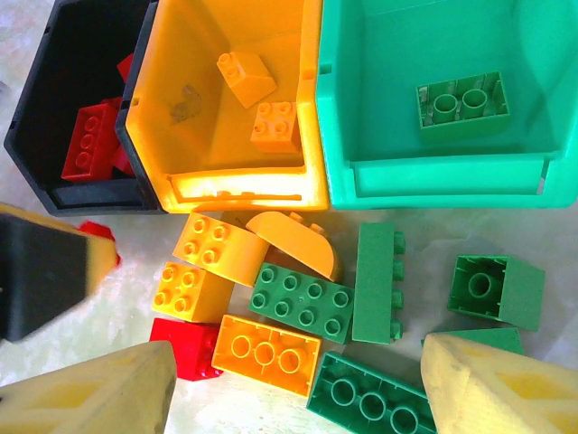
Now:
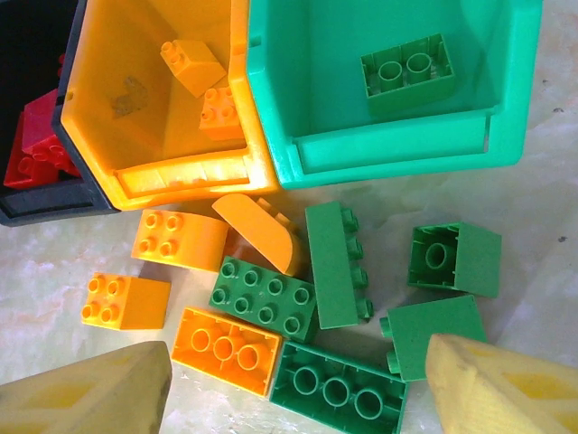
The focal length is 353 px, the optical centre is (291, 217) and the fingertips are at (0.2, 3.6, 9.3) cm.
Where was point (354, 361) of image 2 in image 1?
[390, 378]
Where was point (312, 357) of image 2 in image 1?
[351, 370]
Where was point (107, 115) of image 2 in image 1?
[166, 121]
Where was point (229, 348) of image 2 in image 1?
[270, 353]
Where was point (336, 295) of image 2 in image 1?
[374, 312]
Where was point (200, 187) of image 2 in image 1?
[248, 199]
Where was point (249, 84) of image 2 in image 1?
[316, 109]
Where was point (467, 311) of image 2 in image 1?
[510, 342]
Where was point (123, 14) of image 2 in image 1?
[186, 23]
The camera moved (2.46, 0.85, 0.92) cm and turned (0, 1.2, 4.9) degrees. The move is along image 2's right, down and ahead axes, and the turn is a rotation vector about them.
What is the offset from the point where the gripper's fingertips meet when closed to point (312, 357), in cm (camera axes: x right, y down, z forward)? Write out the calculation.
In image 1: (351, 370)
Lens distortion: small
Without the rotation = (351, 370) rotated by (0, -1.2, -4.9) degrees = (356, 364)
Disparity in x = 356 - 312 = 44 px
Pixels from centre = 356 - 291 = 65 px
Depth = (focal length * move right - pixels from centre * move ahead) / disparity = (353 * 2.46 - 65 * 0.92) / 44 = (868.38 - 59.8) / 44 = 808.58 / 44 = 18.4 cm
Right of the camera = (x - centre x) * depth / focal length = (312 - 291) * 18.4 / 353 = 1.1 cm
Down from the camera = (y - centre y) * depth / focal length = (357 - 217) * 18.4 / 353 = 7.3 cm
Offset = (right, down, depth) - fingertips = (1.1, 7.3, 18.4) - (0.2, 3.6, 9.3) = (0.9, 3.7, 9.1) cm
Is that point where the fingertips would close? no
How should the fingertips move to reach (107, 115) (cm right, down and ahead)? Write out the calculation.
In image 1: (166, 121)
Lens distortion: small
Without the rotation = (166, 121) rotated by (0, -1.2, -4.9) degrees = (150, 132)
Disparity in x = 150 - 107 = 43 px
Pixels from centre = 150 - 291 = -141 px
Depth = (focal length * move right - pixels from centre * move ahead) / disparity = (353 * 2.46 - (-141) * 0.92) / 43 = (868.38 - (-129.72)) / 43 = 998.1 / 43 = 23.2 cm
Right of the camera = (x - centre x) * depth / focal length = (107 - 291) * 23.2 / 353 = -12.1 cm
Down from the camera = (y - centre y) * depth / focal length = (115 - 217) * 23.2 / 353 = -6.7 cm
Offset = (right, down, depth) - fingertips = (-12.1, -6.7, 23.2) - (0.2, 3.6, 9.3) = (-12.3, -10.3, 13.9) cm
Is that point where the fingertips would close? no
